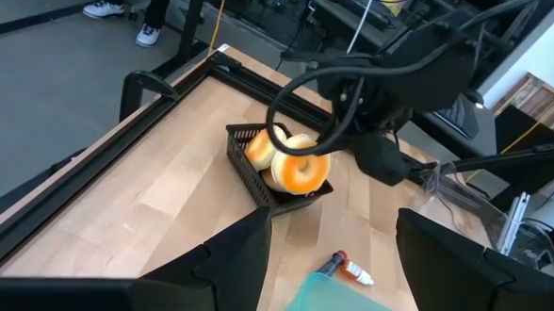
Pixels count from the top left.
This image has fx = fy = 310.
Prompt: Is the Euclidean distance from the gripper fingertips to the yellow-orange pastry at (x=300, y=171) greater than 10 cm?
Response: Yes.

Prompt: On screen, relative to the small bottle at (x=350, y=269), is the basket at (x=284, y=202) up or down?
Response: Up.

Prompt: Does a leftward translation of the gripper move it away from the basket at (x=284, y=202)?
Response: No.

